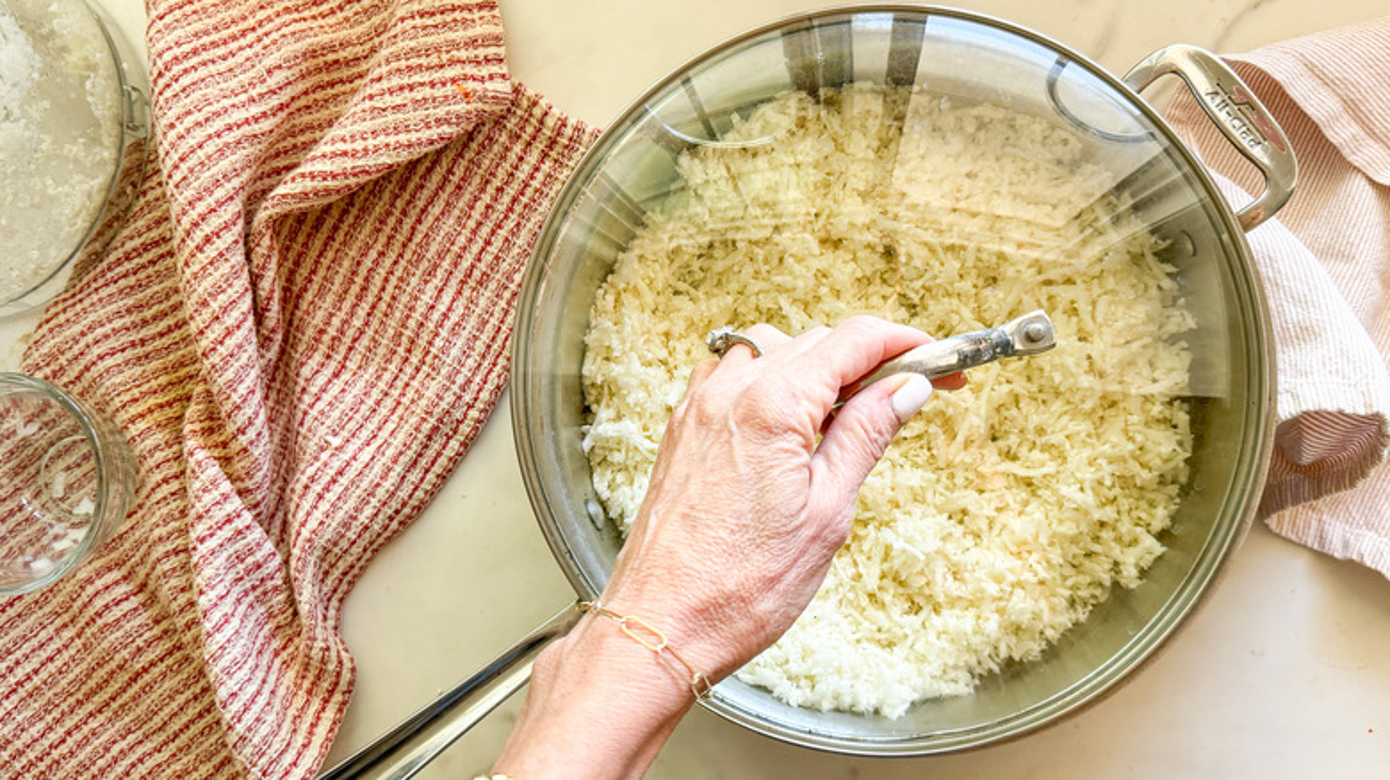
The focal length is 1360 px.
Question: Tell me how far into the scene the gold chain bracelet at <654, 647> sits, measured from the camera.
Answer: 49.6 centimetres

